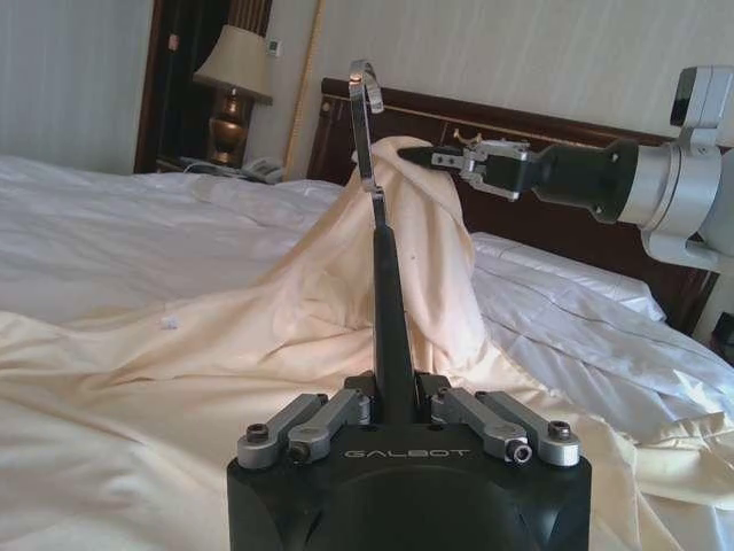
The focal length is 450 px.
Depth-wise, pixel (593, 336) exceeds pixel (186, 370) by 47.5 cm.
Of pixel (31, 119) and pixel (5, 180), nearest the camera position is pixel (5, 180).
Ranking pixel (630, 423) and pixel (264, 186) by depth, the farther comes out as pixel (264, 186).
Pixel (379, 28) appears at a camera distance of 225.8 cm.
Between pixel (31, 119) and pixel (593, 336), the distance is 347.9 cm.
